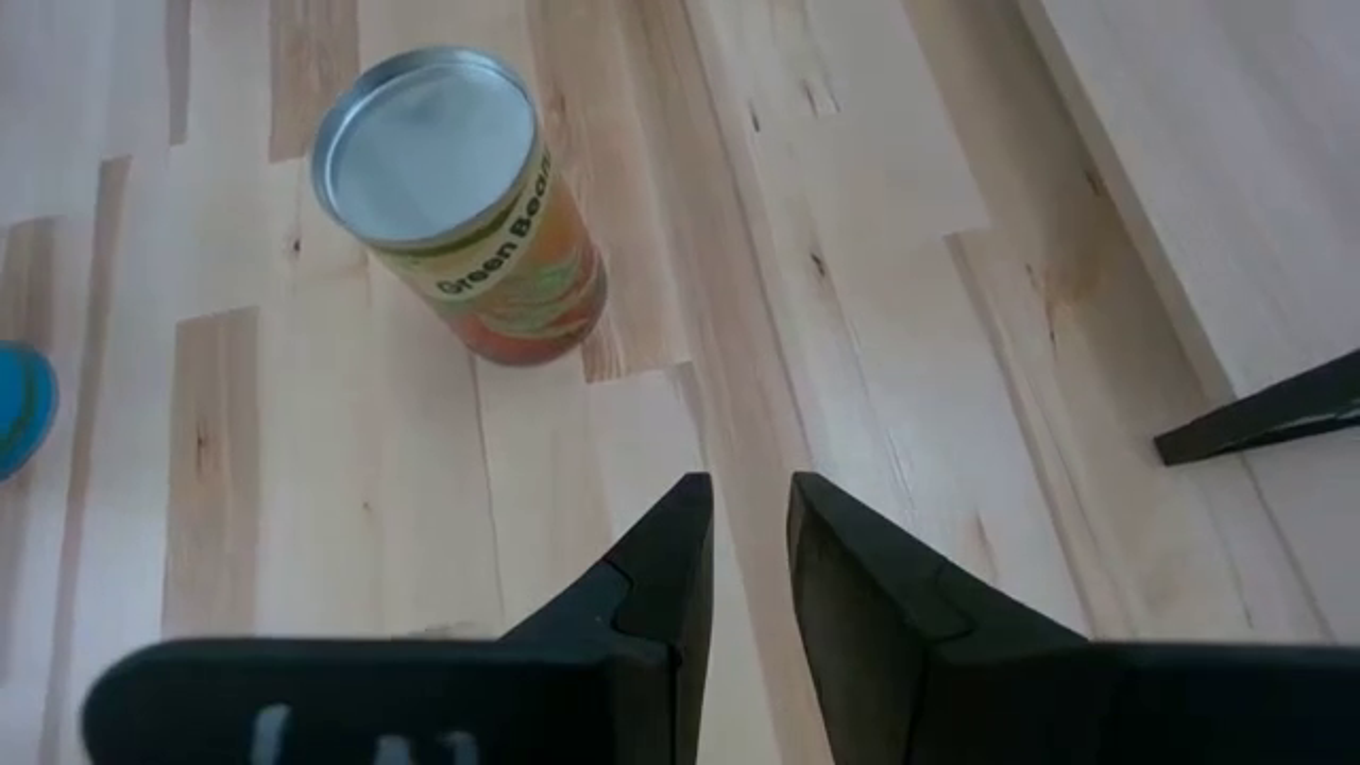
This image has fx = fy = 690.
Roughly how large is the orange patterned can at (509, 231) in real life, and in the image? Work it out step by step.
Actual size ≈ 11.2 cm
Endpoints: (359, 80), (596, 318)
Size in pixels = sqrt((596 - 359)^2 + (318 - 80)^2) = 336 px
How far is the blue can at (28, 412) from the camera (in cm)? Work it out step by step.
Actual size ≈ 4.8 cm
Endpoints: (28, 347), (28, 457)
Size in pixels = 457 - 347 = 110 px
Depth = focal length * actual size / size in pixels = 690 * 4.8 / 110 = 30.1 cm
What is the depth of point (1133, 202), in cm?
23.1
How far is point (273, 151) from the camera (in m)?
0.327
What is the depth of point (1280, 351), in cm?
20.8
